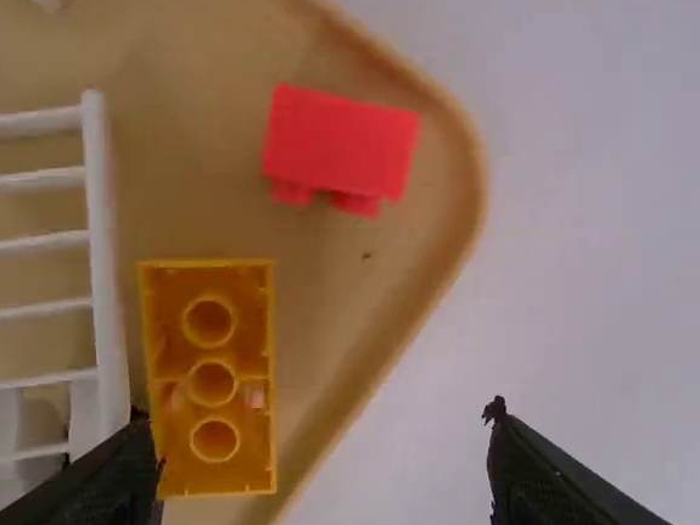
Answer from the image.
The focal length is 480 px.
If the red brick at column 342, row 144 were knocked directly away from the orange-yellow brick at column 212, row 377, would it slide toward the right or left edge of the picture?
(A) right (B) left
A
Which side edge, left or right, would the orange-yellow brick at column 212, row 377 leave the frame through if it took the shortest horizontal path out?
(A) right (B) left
B
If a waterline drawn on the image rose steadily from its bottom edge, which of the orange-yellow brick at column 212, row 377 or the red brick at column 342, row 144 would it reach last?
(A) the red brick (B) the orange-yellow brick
A
